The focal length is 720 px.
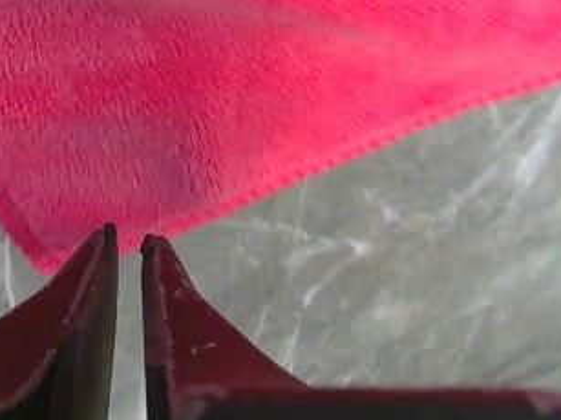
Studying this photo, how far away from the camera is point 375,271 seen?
7.94 inches

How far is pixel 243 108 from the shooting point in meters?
0.15

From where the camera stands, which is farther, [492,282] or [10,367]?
[492,282]

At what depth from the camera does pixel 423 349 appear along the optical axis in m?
0.23

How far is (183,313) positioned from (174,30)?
0.06 meters

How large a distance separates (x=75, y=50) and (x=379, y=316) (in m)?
0.13

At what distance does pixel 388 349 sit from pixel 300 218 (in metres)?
0.07

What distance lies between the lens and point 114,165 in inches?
5.66

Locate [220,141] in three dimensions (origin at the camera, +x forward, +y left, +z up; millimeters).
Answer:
(150, 13, 14)

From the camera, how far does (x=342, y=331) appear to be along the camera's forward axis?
214 millimetres

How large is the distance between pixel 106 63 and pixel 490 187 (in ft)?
0.36

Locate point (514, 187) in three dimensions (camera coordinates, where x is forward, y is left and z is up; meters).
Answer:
(0.201, -0.061, 0.006)

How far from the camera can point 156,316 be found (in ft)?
0.32

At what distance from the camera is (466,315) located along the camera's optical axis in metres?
0.23

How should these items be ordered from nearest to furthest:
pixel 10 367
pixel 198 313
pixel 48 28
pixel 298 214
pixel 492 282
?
pixel 10 367
pixel 198 313
pixel 48 28
pixel 298 214
pixel 492 282

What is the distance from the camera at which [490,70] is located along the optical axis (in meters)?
0.17

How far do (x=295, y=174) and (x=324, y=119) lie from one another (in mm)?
14

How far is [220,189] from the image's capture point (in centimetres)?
15.8

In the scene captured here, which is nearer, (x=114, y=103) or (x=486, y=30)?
(x=114, y=103)

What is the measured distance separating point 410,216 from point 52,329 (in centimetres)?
12.2

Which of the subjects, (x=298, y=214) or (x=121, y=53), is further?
(x=298, y=214)

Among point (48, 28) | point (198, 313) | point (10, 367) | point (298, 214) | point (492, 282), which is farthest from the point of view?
point (492, 282)

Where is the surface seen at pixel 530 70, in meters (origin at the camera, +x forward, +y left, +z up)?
(0.171, -0.056, 0.032)
